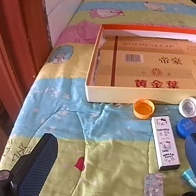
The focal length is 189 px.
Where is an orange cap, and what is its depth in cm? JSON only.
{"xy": [143, 108], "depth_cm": 28.1}
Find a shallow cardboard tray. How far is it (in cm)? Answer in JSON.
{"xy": [92, 95], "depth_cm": 27.9}
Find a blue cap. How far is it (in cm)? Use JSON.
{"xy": [185, 127], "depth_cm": 24.3}
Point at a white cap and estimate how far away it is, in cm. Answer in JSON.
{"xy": [189, 106], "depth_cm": 27.7}
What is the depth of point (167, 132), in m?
0.239
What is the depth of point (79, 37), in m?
0.460
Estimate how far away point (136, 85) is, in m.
0.320
